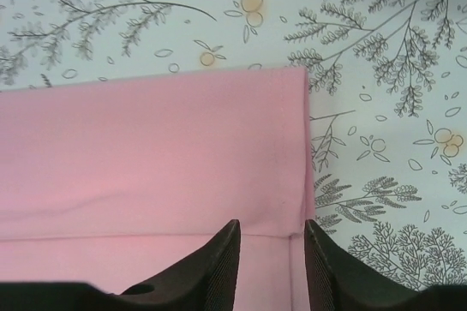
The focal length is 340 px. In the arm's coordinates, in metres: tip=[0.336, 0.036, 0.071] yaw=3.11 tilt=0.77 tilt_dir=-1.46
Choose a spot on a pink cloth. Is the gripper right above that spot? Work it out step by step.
Pink cloth: pixel (124, 172)
Spot straight below the gripper: (286, 204)
Offset right in the picture ≈ -0.108 m
Offset up in the picture ≈ 0.019 m
Picture right, in the arm's axes = (cos(yaw), sin(yaw)) = (cos(3.11), sin(3.11)) = (-1.000, 0.032)
Picture up, in the arm's axes = (-sin(yaw), cos(yaw)) = (-0.032, -1.000)
Move = offset right · picture right + offset up · picture up = -0.108 · (-1.000, 0.032) + 0.019 · (-0.032, -1.000) = (0.107, -0.022) m
Goal = tip + move = (0.336, 0.036) + (0.107, -0.022) = (0.443, 0.014) m
Length of the move = √(0.107² + (-0.022)²) = 0.109 m
Lined up (within 0.02 m)? 0.109 ≥ 0.02, so no
